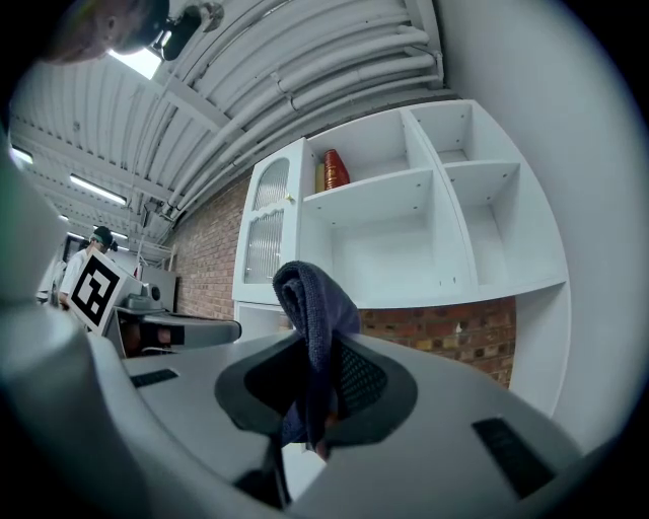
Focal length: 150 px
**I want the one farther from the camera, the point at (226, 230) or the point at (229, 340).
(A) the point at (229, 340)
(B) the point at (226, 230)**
(B) the point at (226, 230)

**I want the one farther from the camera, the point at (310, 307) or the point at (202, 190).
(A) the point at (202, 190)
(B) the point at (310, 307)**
(A) the point at (202, 190)

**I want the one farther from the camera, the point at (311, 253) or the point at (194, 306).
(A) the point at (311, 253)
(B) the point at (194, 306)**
(B) the point at (194, 306)

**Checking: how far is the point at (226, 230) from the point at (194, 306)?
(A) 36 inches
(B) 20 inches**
(A) 36 inches

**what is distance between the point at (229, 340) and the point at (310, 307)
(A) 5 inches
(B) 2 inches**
(A) 5 inches

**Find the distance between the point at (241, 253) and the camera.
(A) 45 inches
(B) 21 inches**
(B) 21 inches

